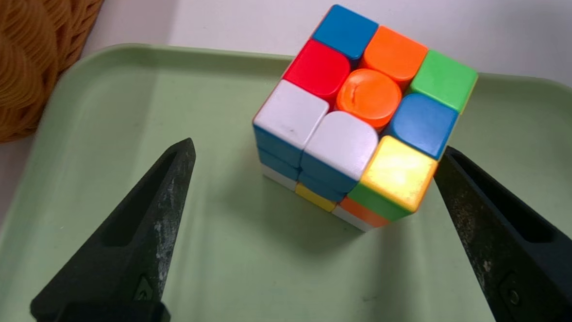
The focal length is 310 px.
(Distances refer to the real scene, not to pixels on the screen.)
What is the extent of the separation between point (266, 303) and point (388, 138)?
0.09 meters

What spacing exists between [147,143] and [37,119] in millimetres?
53

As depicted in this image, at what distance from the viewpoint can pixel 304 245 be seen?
0.14 meters

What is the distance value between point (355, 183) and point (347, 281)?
0.06 meters

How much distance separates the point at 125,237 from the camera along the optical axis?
0.08 metres

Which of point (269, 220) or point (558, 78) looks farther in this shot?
point (558, 78)

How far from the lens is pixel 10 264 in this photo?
0.429 ft

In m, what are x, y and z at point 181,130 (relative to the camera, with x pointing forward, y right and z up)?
(0.158, -0.053, 0.015)

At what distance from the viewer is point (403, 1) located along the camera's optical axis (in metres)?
0.19

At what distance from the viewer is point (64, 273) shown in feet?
0.22

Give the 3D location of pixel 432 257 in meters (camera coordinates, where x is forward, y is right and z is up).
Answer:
(0.140, 0.066, -0.043)

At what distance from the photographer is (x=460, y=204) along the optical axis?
0.10 metres

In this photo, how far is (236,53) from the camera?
6.33 inches

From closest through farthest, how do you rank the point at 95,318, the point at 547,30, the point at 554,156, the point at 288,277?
the point at 95,318 < the point at 288,277 < the point at 554,156 < the point at 547,30

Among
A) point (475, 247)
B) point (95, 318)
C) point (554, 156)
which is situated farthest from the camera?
point (554, 156)

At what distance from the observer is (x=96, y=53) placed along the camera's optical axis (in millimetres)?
157

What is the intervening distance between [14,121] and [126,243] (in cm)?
10.7

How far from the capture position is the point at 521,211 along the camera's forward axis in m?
0.08

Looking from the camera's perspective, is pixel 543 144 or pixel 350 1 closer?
pixel 543 144

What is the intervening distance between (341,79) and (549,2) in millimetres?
183

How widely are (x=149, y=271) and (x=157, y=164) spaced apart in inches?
1.43

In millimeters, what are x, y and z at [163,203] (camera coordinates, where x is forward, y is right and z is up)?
(89, -35, -12)

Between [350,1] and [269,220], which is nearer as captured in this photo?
[269,220]
